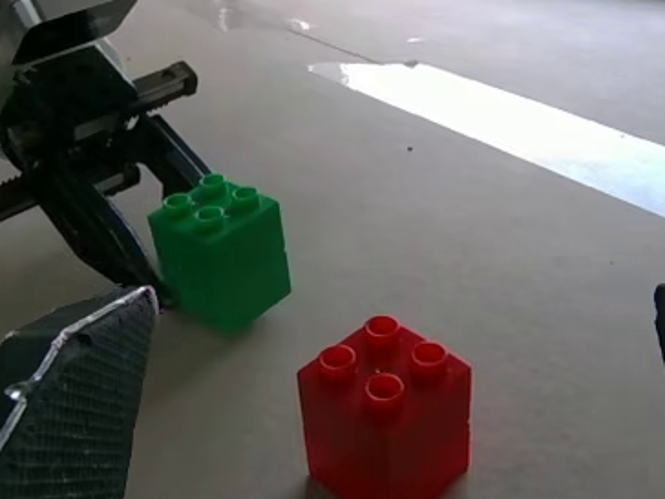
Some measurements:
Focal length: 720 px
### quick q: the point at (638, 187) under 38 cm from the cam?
Yes.

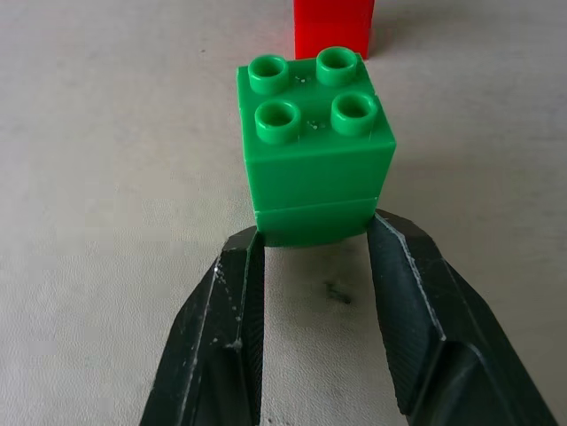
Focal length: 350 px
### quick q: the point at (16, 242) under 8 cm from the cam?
No.

